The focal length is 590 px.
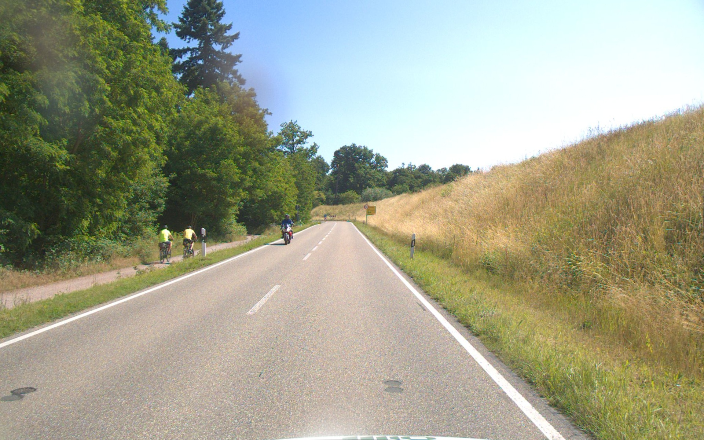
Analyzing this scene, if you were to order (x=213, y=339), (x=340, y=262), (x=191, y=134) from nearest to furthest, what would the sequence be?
(x=213, y=339) → (x=340, y=262) → (x=191, y=134)

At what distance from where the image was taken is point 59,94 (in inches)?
606

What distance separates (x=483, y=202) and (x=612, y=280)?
1422 centimetres

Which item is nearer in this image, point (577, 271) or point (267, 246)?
point (577, 271)

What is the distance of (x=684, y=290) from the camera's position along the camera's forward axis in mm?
6693

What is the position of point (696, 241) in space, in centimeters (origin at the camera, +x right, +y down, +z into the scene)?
(455, 32, 795)

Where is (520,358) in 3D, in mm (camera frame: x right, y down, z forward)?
(1750, 1457, 6359)

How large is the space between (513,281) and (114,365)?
8.79 meters

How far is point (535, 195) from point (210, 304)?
560 inches

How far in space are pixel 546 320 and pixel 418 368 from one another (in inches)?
123

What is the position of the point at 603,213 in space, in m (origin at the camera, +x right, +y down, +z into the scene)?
(5.54, -0.07, 13.34)

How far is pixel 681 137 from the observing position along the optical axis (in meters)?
14.9

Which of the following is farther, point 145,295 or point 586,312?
point 145,295

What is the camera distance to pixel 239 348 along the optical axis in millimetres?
6821

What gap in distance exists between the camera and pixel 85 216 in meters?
22.7

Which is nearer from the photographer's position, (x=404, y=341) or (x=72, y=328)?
(x=404, y=341)

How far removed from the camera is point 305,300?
10.8 metres

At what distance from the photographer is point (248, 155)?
48.7m

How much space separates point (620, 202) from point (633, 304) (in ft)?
19.8

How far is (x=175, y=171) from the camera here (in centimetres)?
4422

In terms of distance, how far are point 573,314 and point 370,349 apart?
3.77 metres

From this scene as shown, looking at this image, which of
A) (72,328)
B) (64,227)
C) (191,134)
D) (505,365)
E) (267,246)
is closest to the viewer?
(505,365)

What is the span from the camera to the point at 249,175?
46.9m
